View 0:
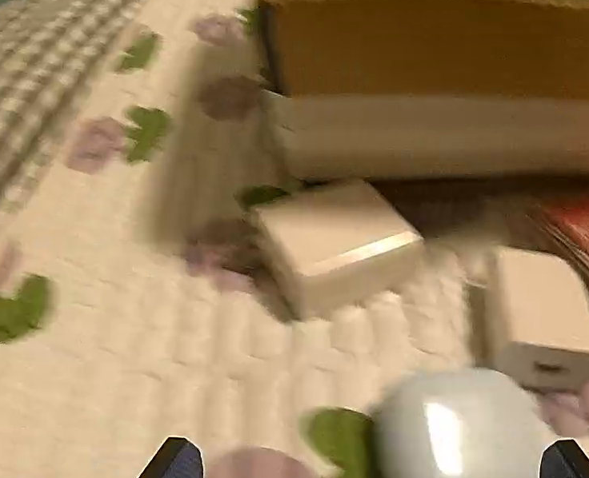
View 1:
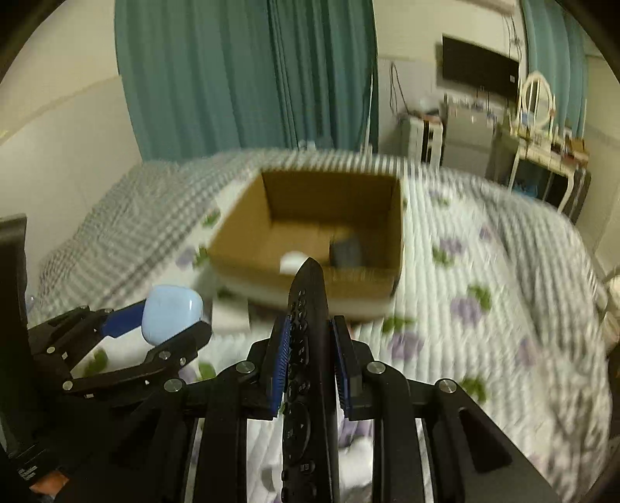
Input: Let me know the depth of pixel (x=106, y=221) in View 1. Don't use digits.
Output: Five hundred forty-nine millimetres.
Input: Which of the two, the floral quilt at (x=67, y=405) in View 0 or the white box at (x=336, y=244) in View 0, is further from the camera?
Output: The white box.
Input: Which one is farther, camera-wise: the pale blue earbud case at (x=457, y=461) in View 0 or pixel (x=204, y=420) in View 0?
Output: Pixel (x=204, y=420) in View 0.
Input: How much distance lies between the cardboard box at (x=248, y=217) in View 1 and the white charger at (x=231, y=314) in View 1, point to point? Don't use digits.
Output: One hundred forty-six millimetres.
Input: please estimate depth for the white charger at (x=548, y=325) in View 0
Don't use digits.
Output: One hundred forty-seven millimetres.
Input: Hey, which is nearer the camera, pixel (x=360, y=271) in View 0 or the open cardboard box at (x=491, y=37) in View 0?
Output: The open cardboard box at (x=491, y=37) in View 0.
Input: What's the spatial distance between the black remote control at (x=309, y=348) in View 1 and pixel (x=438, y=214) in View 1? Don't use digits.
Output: Four hundred one millimetres.
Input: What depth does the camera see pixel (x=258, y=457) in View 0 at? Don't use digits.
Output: One hundred thirty-eight millimetres.
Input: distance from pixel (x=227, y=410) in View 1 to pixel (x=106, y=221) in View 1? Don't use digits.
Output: Eight hundred seventeen millimetres.
